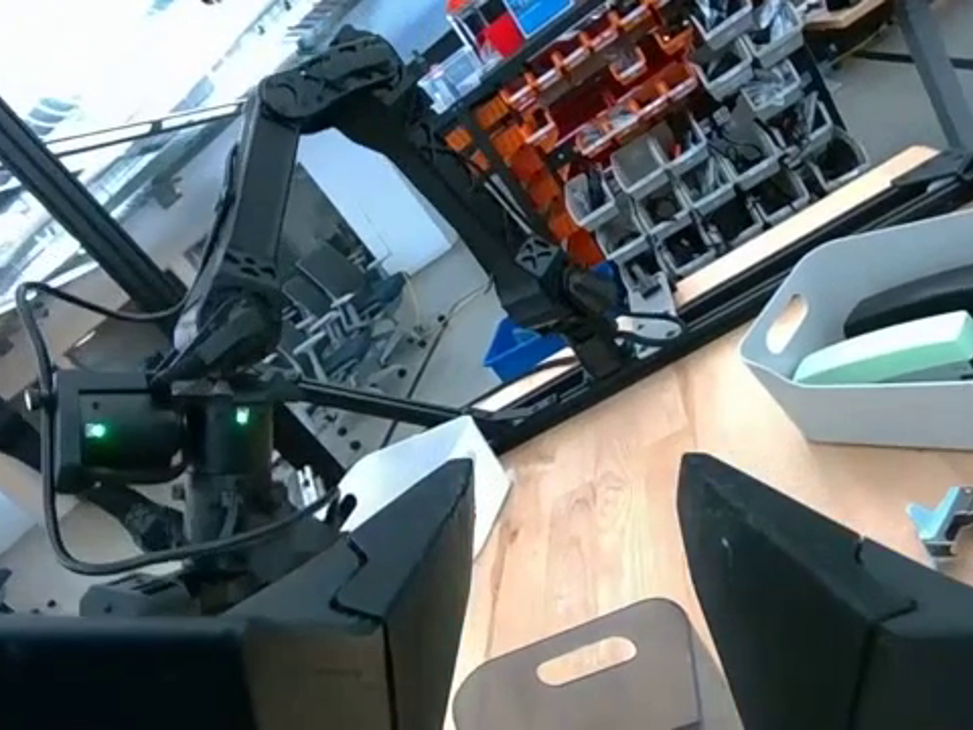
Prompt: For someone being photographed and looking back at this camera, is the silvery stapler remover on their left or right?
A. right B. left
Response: B

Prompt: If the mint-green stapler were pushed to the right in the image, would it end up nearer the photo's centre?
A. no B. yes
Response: A

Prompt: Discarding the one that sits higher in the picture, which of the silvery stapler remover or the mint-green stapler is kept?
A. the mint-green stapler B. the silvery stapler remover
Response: B

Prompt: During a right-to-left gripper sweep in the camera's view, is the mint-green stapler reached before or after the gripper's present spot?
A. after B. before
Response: B

